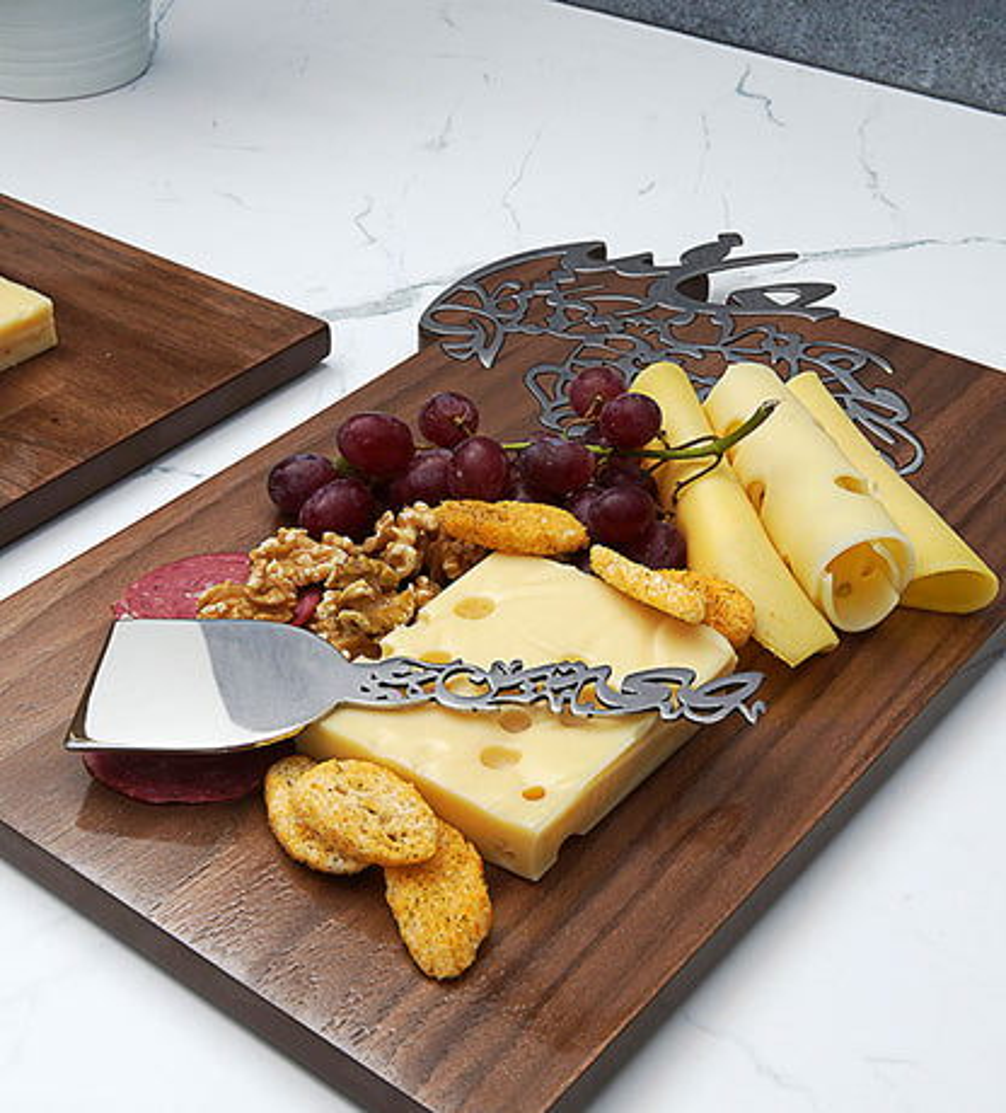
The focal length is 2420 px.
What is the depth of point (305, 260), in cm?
106.2
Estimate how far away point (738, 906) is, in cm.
67.9
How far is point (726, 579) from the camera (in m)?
0.769
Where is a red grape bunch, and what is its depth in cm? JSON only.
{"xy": [492, 468], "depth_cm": 78.4}
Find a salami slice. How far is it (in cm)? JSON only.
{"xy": [182, 768], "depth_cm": 70.9}
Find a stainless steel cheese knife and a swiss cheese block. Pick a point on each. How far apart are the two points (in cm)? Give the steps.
Stainless steel cheese knife: pixel (318, 678), depth ≈ 71.5 cm
Swiss cheese block: pixel (525, 744), depth ≈ 69.5 cm
Gap across the image ≈ 6.4 cm
Depth gap = 71.5 − 69.5 = 2.0 cm
Distance = √(gap across the image² + depth gap²) = √(6.4² + 2.0²) = 6.7 cm
